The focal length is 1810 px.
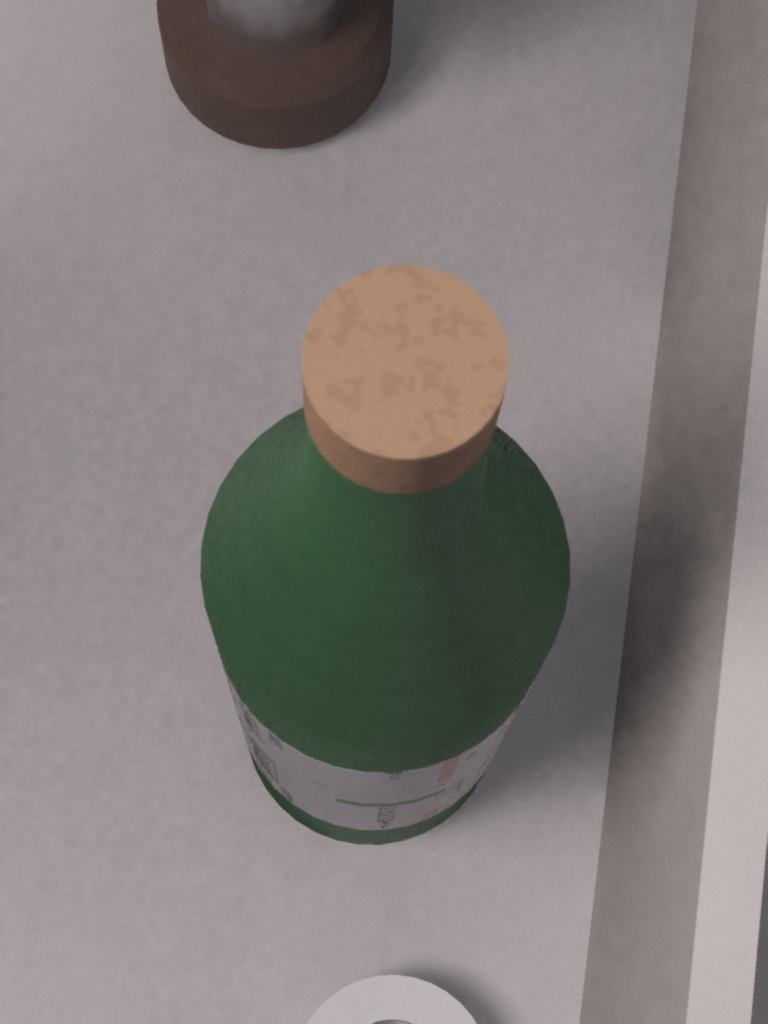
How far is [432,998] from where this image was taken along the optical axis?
1.669 ft

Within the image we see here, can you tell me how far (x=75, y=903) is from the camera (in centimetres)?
53.2

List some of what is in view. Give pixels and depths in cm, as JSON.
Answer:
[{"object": "bottle", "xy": [385, 564], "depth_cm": 31.1}]

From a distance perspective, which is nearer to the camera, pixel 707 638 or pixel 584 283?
pixel 707 638

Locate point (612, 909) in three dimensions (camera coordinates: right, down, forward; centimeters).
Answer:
(6.2, 10.8, 49.3)

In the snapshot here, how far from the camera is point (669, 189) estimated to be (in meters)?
0.60

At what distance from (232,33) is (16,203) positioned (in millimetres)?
92

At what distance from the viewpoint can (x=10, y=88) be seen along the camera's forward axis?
1.991 feet

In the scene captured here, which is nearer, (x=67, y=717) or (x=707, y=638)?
(x=707, y=638)

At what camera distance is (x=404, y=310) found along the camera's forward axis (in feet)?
0.86

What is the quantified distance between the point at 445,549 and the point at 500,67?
341 mm

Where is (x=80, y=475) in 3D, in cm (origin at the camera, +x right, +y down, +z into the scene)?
(-9.5, -1.1, 56.9)

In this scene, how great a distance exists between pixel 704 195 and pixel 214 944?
261 millimetres

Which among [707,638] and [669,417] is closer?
[707,638]

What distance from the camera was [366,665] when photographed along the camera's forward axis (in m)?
0.34

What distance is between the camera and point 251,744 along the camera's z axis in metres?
0.47

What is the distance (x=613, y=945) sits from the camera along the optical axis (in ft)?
1.58

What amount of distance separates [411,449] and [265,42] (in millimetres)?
340
